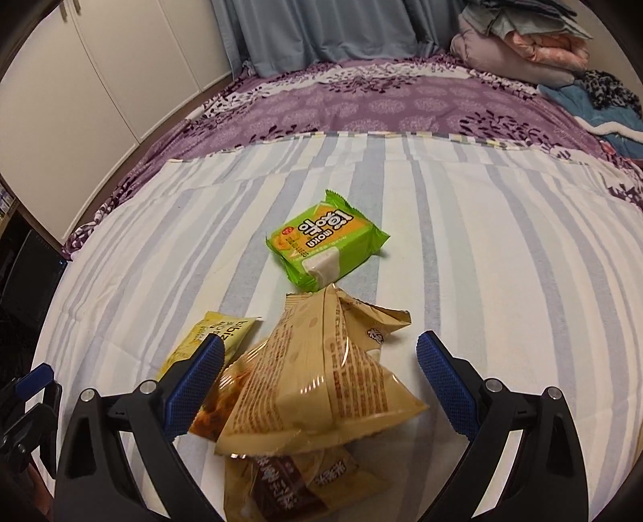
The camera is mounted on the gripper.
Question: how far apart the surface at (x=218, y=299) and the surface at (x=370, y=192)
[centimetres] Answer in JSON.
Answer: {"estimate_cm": 17.2}

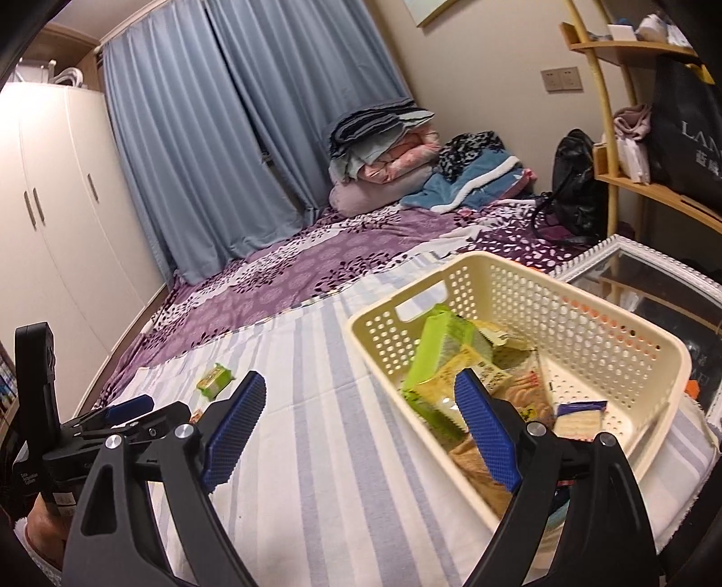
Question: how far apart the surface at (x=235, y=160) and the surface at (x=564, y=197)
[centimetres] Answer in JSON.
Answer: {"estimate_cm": 156.4}

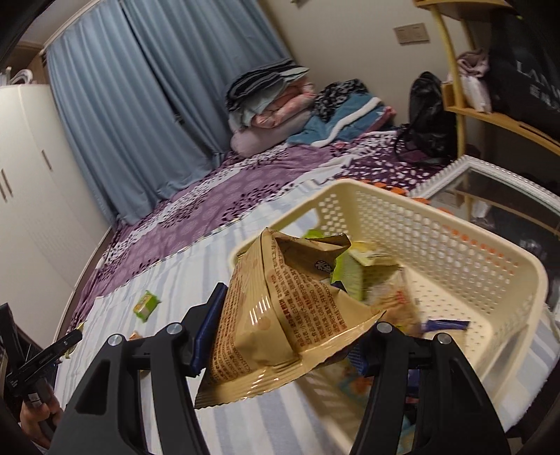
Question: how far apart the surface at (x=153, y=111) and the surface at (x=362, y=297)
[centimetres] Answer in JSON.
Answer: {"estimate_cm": 163.5}

